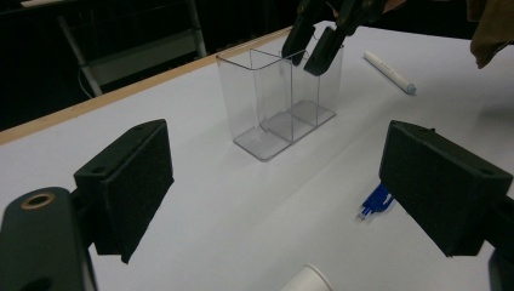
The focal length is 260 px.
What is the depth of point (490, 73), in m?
0.376
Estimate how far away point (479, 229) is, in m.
0.068
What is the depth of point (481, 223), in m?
0.068
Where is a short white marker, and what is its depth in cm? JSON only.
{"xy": [306, 279], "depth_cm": 15.5}
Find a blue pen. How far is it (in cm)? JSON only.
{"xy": [377, 200], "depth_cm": 21.4}
